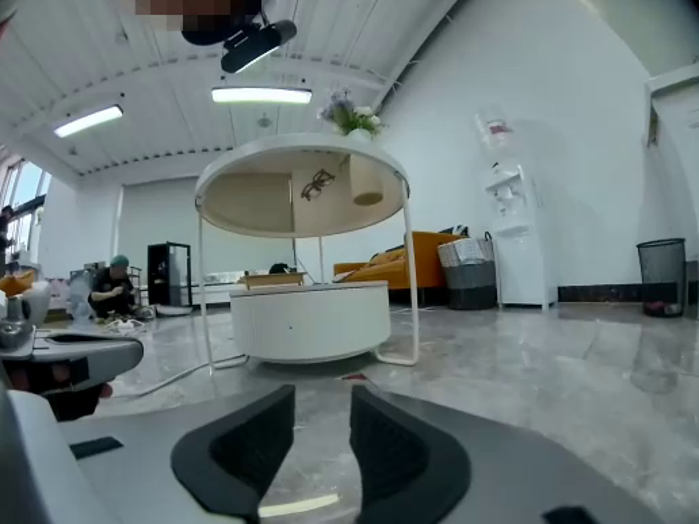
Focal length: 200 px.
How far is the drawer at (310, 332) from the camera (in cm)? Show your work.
Actual size ≈ 15.4 cm
Edges: (309, 285), (312, 362)
Size in pixels = √((312 - 309)² + (362 - 285)²) = 77 px
Distance from the camera = focal length × actual size / size in pixels = 200 × 15.4 / 77 = 40.0 cm
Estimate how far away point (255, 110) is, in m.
2.357
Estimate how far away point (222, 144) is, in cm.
296.8
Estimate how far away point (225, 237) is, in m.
3.450
